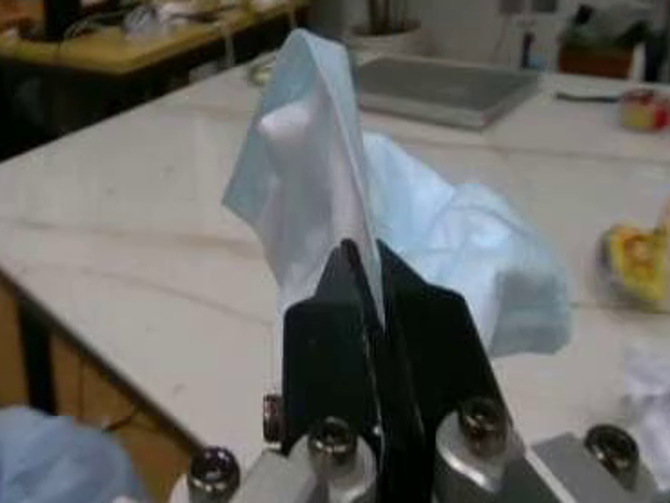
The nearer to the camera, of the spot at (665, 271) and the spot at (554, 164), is the spot at (665, 271).
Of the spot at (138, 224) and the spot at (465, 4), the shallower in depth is the spot at (138, 224).
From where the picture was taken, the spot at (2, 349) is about 196 cm away.
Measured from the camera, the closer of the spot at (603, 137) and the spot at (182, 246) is the spot at (182, 246).
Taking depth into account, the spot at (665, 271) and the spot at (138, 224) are 54 cm apart.
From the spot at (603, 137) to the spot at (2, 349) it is 196 cm.
